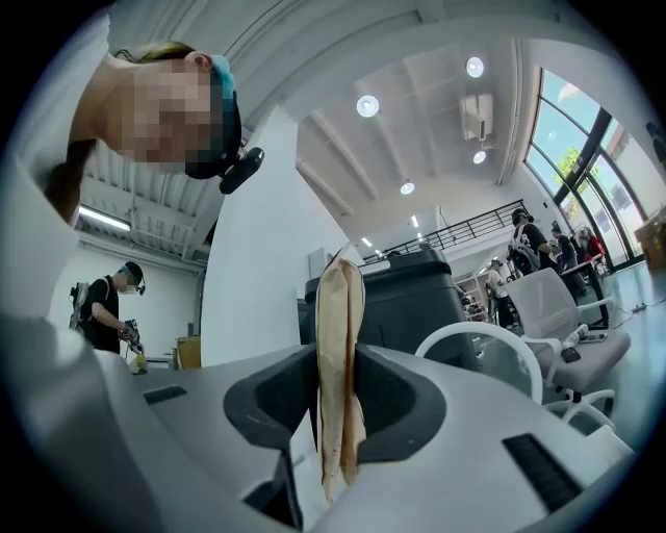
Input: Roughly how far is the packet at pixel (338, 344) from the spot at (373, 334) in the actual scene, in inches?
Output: About 15 inches.
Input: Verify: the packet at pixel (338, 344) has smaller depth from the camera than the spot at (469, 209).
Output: Yes.
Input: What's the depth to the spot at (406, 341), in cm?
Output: 38 centimetres.
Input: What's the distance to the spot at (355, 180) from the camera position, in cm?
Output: Around 494 centimetres.
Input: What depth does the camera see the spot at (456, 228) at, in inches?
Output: Looks like 175 inches.
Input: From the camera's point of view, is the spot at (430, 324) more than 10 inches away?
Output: Yes.
